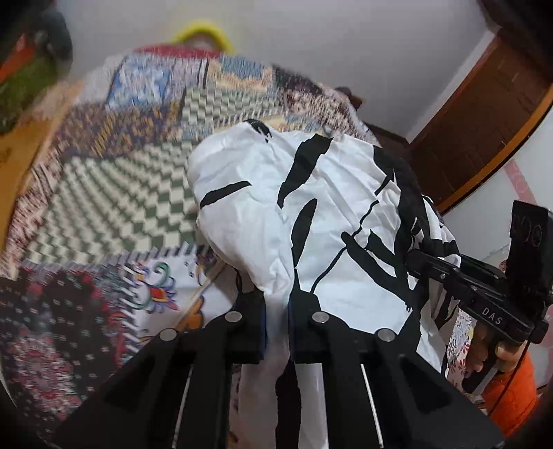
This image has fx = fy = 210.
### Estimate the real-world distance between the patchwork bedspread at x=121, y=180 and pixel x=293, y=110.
37.6 centimeters

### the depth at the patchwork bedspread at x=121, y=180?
22.4 centimeters.

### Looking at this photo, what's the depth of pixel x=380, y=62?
Estimated at 110.4 centimeters.

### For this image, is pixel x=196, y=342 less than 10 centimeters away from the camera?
Yes

